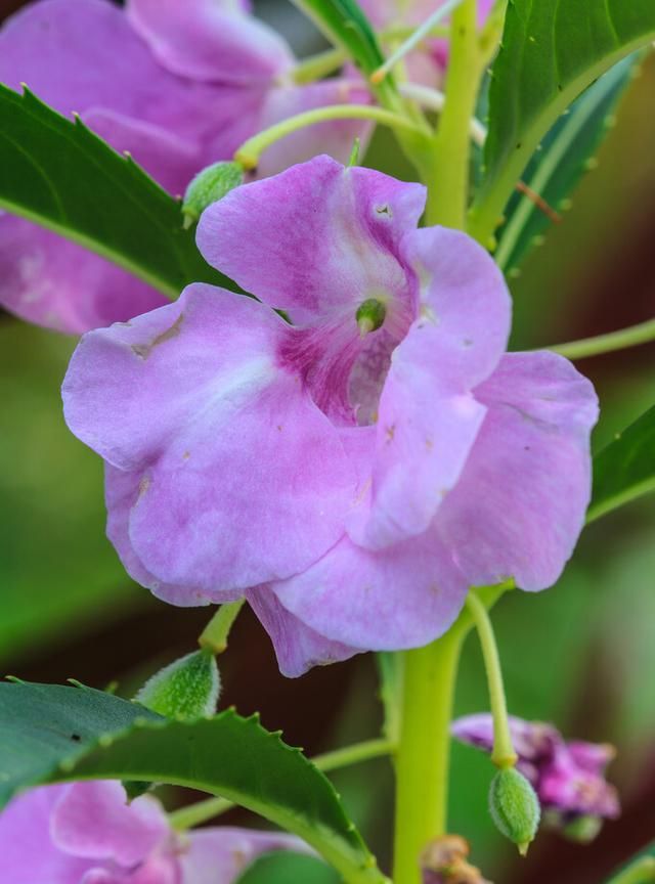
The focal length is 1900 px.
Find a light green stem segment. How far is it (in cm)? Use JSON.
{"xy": [320, 762], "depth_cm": 18.7}
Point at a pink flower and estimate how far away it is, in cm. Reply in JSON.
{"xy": [334, 423], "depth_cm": 16.0}
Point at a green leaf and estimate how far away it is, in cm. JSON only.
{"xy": [561, 164], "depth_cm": 20.0}
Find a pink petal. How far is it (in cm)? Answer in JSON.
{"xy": [211, 441], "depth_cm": 15.1}
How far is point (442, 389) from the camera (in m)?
0.140
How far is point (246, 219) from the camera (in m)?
0.149
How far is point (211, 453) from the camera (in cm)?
15.1
